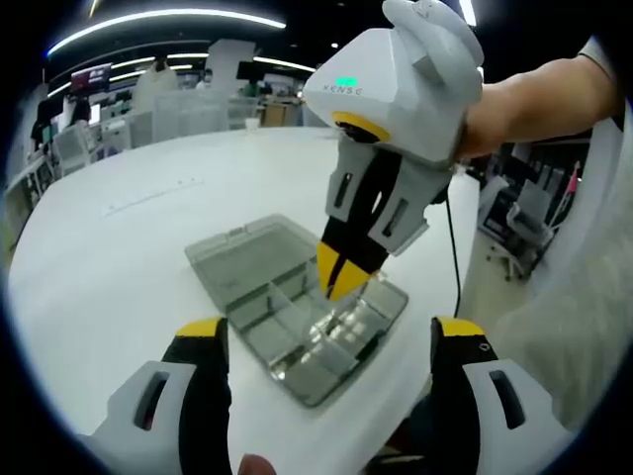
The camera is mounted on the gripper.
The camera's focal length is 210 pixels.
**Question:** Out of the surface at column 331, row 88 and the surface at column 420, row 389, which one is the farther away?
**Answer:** The surface at column 420, row 389.

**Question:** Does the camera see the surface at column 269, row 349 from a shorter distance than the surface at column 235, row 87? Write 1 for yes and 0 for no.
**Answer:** 1

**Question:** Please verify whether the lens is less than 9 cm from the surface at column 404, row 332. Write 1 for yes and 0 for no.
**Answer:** 0

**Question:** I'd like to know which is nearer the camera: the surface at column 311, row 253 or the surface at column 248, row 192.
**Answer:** The surface at column 311, row 253.

